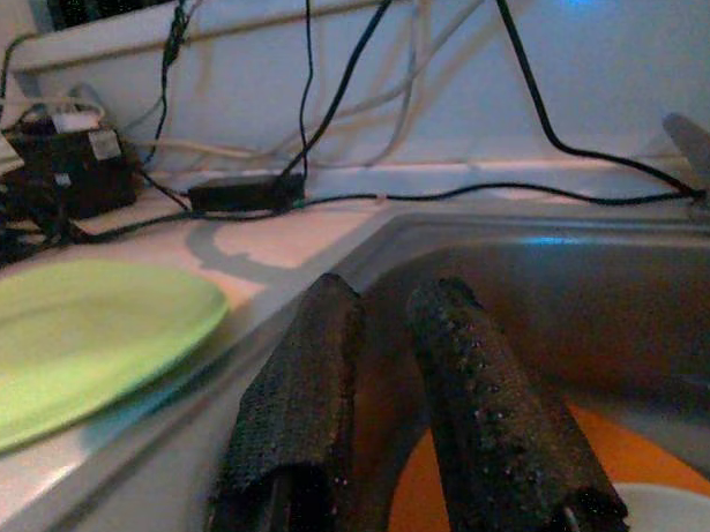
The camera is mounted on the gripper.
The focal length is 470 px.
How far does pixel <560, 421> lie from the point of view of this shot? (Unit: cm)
6.1 centimeters
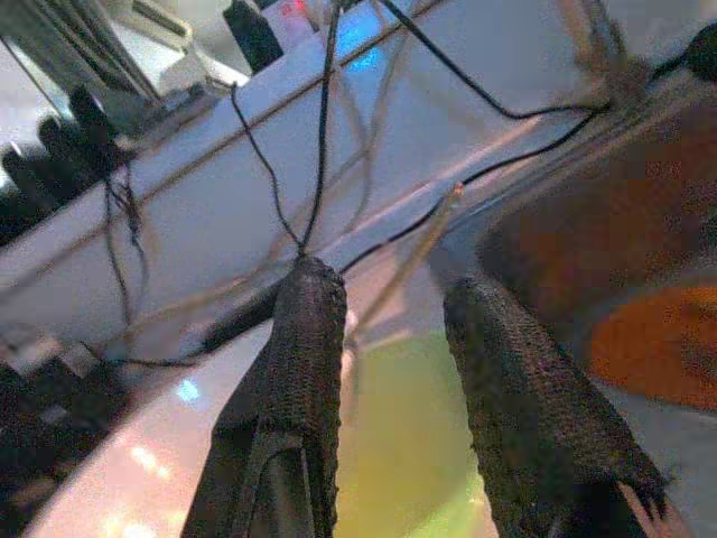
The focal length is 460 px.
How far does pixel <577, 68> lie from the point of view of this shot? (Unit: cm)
48.3 centimeters
